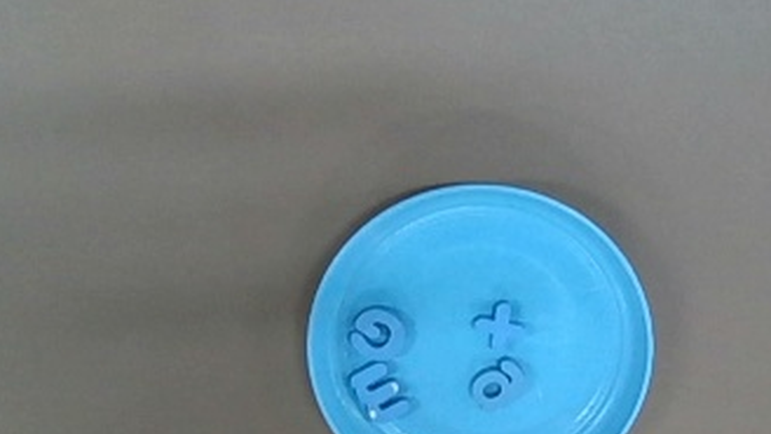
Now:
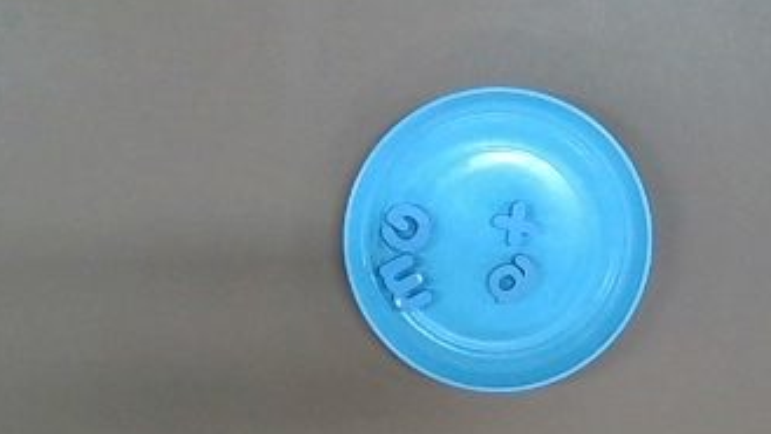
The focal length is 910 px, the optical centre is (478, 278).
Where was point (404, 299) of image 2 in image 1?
[378, 410]
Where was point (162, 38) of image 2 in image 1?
[86, 134]
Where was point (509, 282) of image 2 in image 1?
[495, 389]
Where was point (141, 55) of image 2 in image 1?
[63, 153]
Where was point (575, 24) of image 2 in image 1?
[559, 101]
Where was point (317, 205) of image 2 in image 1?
[276, 311]
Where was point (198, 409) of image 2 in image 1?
out of view
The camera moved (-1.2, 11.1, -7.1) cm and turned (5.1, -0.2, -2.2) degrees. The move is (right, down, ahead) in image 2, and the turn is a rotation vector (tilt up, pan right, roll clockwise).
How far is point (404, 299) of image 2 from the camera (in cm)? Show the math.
Same point in image 1: (378, 410)
Lens distortion: small
Without the rotation = (378, 410) rotated by (-5.1, 0.2, 2.2) degrees = (373, 490)
Shift in y = 490 - 299 = 191 px
Pixels from centre = 490 - 278 = 212 px
Depth = (focal length * move down - pixels from centre * move ahead) / shift = (910 * 11.1 - 212 * (-7.1)) / 191 = (10101 - (-1505.2)) / 191 = 11606.2 / 191 = 60.8 cm
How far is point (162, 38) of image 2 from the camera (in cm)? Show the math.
Same point in image 1: (86, 134)
Lens distortion: small
Without the rotation = (86, 134) rotated by (-5.1, 0.2, 2.2) degrees = (98, 202)
Shift in y = 202 - 38 = 164 px
Pixels from centre = 202 - 278 = -76 px
Depth = (focal length * move down - pixels from centre * move ahead) / shift = (910 * 11.1 - (-76) * (-7.1)) / 164 = (10101 - 539.6) / 164 = 9561.4 / 164 = 58.3 cm
